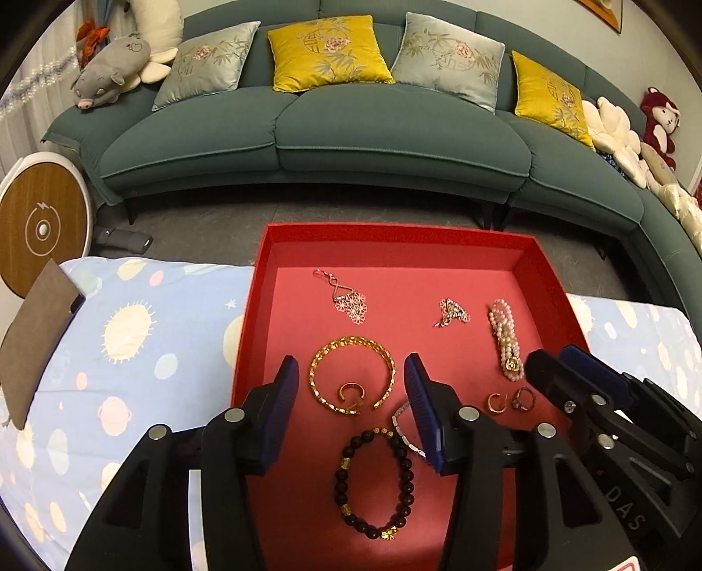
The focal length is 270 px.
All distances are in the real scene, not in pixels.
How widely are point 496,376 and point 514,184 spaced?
0.686 metres

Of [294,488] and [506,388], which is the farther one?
[506,388]

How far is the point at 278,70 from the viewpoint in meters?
0.688

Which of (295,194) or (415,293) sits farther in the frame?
(295,194)

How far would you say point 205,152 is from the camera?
57.3 cm

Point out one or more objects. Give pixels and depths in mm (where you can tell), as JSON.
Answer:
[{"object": "small gold ring", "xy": [351, 393]}, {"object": "blue patterned cloth", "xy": [132, 352], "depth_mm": 174}, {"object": "pearl bracelet", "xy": [505, 338]}, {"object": "green sofa", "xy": [351, 132], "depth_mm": 567}, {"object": "red tray", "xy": [395, 231], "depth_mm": 205}, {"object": "brown pouch", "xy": [35, 334]}]

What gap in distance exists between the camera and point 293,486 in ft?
0.436

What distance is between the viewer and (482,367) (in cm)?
18.7

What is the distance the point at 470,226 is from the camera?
89.3 centimetres

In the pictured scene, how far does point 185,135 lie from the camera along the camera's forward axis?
0.553 m

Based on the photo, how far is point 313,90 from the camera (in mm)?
675

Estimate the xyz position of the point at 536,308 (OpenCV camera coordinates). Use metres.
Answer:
(0.169, 0.012, 0.209)

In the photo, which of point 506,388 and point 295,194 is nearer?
point 506,388

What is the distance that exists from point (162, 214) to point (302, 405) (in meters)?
1.117

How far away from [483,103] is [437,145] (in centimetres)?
46.0

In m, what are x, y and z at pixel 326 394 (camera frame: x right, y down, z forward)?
(-0.017, 0.065, 0.171)

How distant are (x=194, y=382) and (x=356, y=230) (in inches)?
6.60

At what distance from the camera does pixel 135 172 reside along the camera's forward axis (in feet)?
1.916
